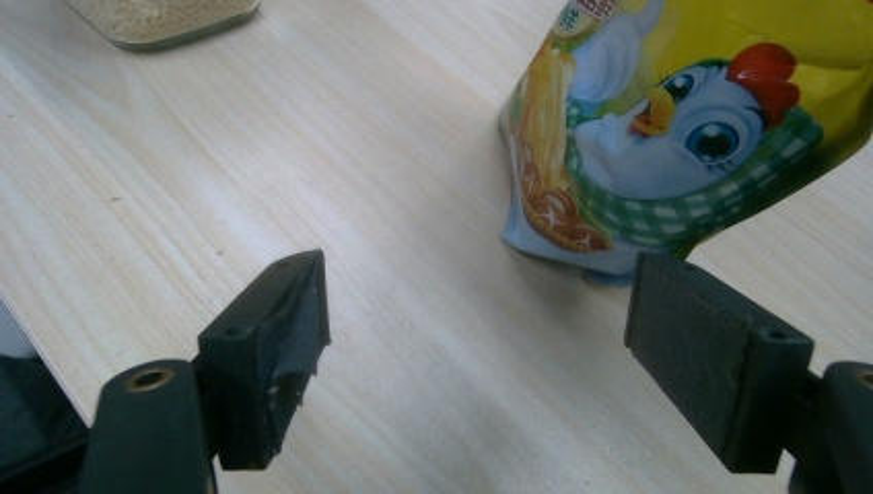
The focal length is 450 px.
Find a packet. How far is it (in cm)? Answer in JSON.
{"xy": [688, 106], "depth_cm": 9.6}
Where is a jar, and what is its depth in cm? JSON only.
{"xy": [143, 25], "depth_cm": 18.0}
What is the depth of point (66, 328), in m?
0.13
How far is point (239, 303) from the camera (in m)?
0.07
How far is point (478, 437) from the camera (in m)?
0.14
